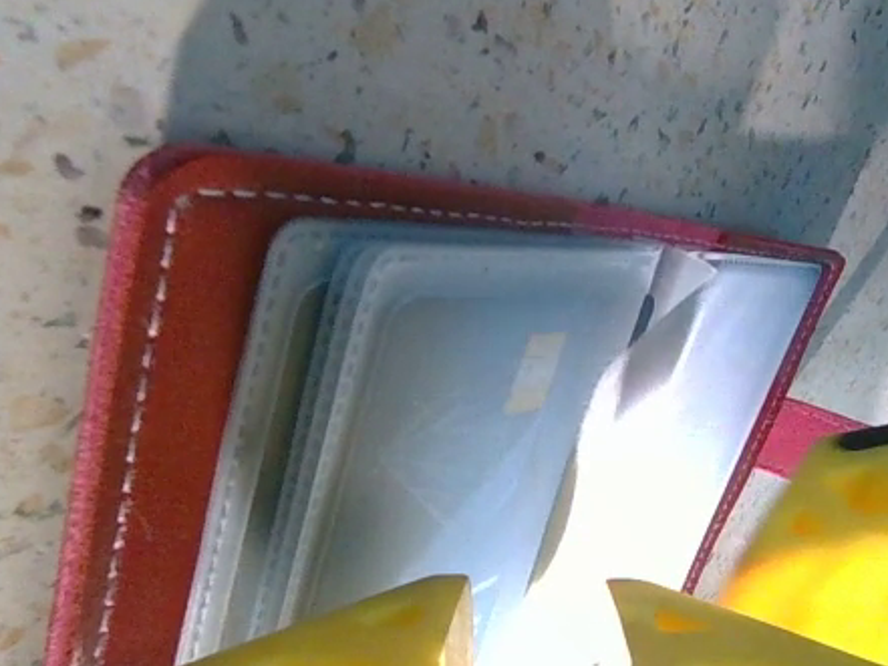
**Question:** How should I move — left/right, up/down — so the gripper aims at the red card holder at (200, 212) (metres)? Answer in a sentence.
**Answer:** Lining up the fingers on the red card holder means moving them 0.027m left and 0.053m up.

